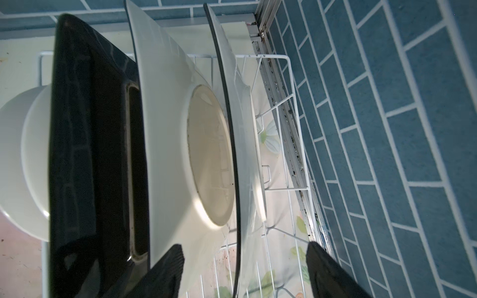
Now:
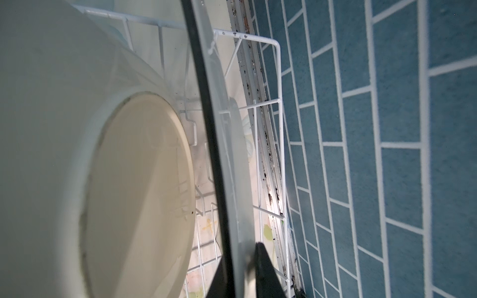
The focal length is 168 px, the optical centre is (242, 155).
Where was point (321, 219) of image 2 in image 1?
[353, 207]
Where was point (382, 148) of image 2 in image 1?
[387, 118]
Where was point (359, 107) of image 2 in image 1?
[361, 91]
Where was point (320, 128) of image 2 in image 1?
[335, 118]
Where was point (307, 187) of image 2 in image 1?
[335, 178]
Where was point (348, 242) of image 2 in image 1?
[382, 222]
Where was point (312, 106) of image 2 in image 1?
[326, 103]
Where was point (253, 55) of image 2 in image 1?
[275, 78]
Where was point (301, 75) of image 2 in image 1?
[314, 81]
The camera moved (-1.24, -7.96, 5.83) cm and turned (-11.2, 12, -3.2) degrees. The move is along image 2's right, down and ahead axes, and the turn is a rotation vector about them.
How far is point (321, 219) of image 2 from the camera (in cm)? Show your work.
In image 1: (353, 207)
Lens distortion: small
Corrected for the turn = (353, 207) rotated by (11.2, -12, 3.2) degrees = (303, 174)
Parallax in y = 174 − 219 = -45 px
Pixels from centre = 174 − 155 = 19 px
Depth = (focal length × move down − pixels from centre × move ahead) ÷ parallax = (168 × (-7.96) − 19 × 5.83) ÷ (-45) = (-1337.28 − 110.77) ÷ (-45) = -1448.05 ÷ (-45) = 32.2 cm
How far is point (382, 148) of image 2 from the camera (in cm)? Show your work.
In image 1: (387, 118)
Lens distortion: small
Corrected for the turn = (387, 118) rotated by (11.2, -12, 3.2) degrees = (342, 96)
Parallax in y = 96 − 148 = -52 px
Pixels from centre = 96 − 155 = -59 px
Depth = (focal length × move down − pixels from centre × move ahead) ÷ parallax = (168 × (-7.96) − (-59) × 5.83) ÷ (-52) = (-1337.28 − (-343.97)) ÷ (-52) = -993.31 ÷ (-52) = 19.1 cm
